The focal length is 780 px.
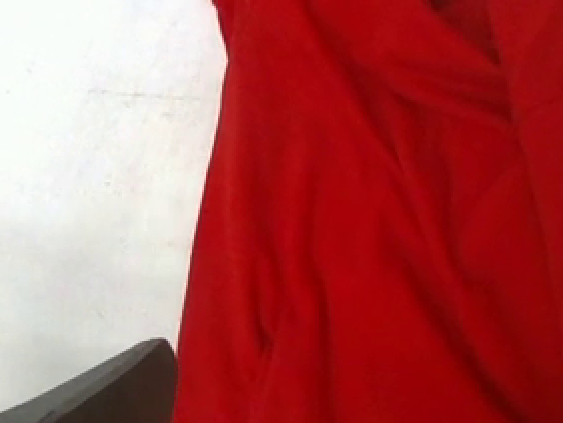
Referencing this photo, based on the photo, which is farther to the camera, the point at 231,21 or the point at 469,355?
the point at 231,21

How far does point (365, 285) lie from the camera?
15.28 inches

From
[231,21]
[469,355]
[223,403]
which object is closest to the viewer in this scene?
[469,355]

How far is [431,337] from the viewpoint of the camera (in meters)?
0.365

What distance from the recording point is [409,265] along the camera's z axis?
15.04 inches

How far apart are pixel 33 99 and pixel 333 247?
252mm

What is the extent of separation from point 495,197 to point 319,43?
0.428ft

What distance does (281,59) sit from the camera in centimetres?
43.2

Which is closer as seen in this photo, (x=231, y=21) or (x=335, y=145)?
(x=335, y=145)

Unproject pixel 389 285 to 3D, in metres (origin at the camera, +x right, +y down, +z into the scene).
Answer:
(0.054, 0.036, 0.382)

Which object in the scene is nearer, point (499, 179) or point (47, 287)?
point (499, 179)

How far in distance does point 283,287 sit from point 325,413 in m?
0.068

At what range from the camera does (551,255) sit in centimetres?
33.1

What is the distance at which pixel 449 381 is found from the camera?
0.355 m

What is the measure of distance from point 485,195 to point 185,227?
18.2 cm

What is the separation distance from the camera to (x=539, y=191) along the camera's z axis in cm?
34.2

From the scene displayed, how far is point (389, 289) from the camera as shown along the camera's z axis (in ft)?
1.251

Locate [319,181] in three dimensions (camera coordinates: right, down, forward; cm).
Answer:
(2.1, -1.6, 41.2)

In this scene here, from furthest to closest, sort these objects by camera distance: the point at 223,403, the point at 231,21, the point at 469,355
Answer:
the point at 231,21
the point at 223,403
the point at 469,355

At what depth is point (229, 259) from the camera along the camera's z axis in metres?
0.420

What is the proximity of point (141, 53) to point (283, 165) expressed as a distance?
0.153m

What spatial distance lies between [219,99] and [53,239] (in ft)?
0.438

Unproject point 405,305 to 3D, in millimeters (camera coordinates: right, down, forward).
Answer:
(61, 45, 375)
